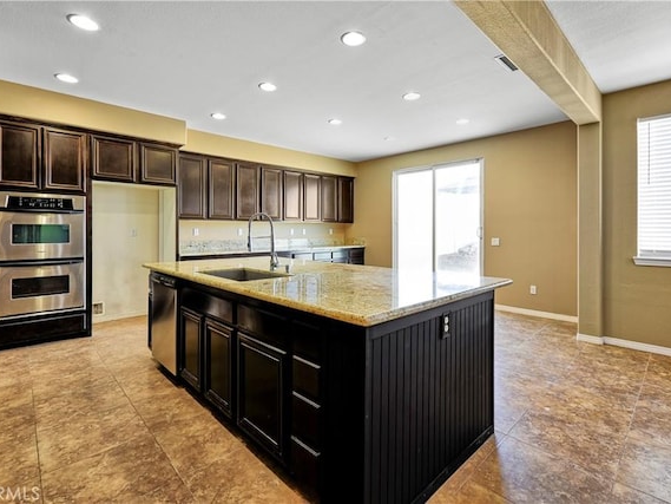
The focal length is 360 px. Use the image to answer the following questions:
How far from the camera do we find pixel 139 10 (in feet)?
7.96

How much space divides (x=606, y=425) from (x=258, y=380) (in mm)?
2128

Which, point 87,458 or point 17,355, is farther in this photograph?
point 17,355

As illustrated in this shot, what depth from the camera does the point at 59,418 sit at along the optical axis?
7.79ft

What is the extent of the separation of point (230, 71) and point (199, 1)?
1.03 meters

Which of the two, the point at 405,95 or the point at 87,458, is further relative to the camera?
the point at 405,95

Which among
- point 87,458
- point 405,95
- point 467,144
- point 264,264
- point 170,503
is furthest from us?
point 467,144

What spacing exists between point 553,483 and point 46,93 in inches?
210

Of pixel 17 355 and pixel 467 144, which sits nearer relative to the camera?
pixel 17 355

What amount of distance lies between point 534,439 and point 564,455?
0.17 meters

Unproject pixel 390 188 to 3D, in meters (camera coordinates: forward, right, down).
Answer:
(6.90, 1.06, -1.21)

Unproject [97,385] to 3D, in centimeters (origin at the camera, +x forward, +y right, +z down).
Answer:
(288, -186, 104)

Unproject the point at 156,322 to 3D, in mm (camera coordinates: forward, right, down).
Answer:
(3219, -1566, 619)

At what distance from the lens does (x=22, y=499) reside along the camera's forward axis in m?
1.65

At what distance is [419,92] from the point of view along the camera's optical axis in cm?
375

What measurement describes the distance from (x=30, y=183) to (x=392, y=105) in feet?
12.9

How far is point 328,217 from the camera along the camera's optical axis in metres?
7.22

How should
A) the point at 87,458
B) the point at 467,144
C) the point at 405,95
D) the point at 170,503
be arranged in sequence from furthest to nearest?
the point at 467,144 → the point at 405,95 → the point at 87,458 → the point at 170,503

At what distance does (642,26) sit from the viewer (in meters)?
2.50

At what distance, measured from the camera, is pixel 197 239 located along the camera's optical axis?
573 centimetres

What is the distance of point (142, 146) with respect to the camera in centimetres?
453

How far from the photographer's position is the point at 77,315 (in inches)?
162

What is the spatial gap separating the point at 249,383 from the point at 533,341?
10.6ft
